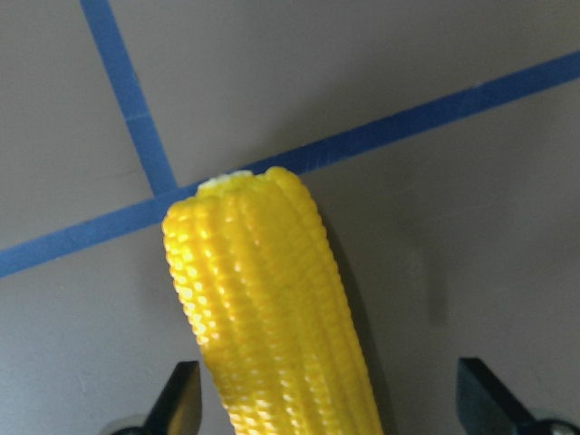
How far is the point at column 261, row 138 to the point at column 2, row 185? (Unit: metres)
0.100
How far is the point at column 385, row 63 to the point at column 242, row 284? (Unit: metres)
0.095
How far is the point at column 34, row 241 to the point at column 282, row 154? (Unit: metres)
0.101
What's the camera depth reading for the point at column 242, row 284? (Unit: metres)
0.122
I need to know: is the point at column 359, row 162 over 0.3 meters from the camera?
No
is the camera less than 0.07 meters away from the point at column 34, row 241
No
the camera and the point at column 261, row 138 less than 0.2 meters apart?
Yes
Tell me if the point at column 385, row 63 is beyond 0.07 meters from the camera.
Yes
